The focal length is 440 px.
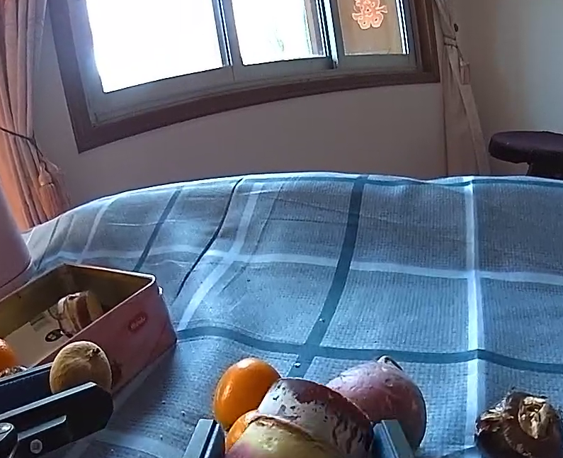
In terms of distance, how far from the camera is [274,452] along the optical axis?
0.308 feet

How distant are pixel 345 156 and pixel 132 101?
0.928 metres

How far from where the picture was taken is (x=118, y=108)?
128.0 centimetres

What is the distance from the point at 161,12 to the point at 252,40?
15.33 inches

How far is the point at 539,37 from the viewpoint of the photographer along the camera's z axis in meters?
1.909

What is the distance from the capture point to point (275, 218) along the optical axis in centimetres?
40.9

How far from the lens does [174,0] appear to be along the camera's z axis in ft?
4.483

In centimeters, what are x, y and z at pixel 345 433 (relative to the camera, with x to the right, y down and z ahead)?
(1.6, 5.1, 10.0)

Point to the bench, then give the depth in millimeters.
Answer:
(552,152), 1617 millimeters

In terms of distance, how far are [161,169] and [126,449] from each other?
1232 mm

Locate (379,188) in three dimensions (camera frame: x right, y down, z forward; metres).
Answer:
(0.091, -0.039, 0.398)

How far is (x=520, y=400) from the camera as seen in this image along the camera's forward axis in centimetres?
16.3

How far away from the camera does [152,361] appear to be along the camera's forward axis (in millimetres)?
282

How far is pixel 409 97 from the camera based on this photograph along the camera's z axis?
2067 mm

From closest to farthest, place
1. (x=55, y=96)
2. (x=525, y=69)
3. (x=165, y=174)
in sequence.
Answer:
1. (x=55, y=96)
2. (x=165, y=174)
3. (x=525, y=69)

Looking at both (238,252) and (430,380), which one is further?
(238,252)

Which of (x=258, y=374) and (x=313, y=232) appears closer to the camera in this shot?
(x=258, y=374)

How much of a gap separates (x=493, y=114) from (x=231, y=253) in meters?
2.380
